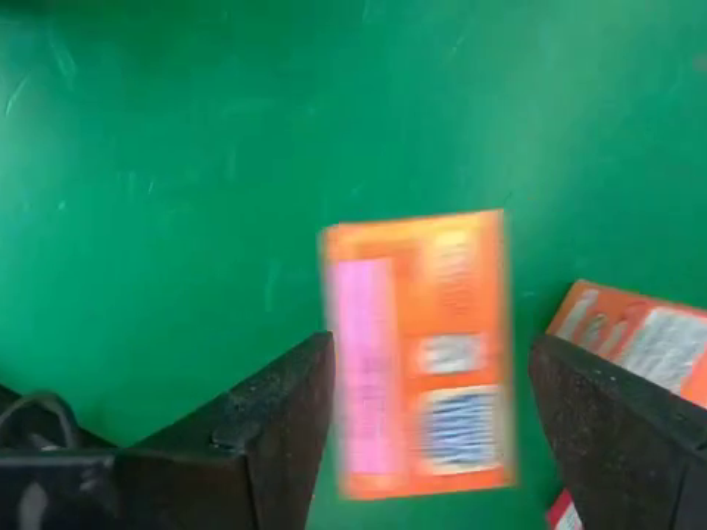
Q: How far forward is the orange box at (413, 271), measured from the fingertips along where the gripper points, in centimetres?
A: Around 1.3cm
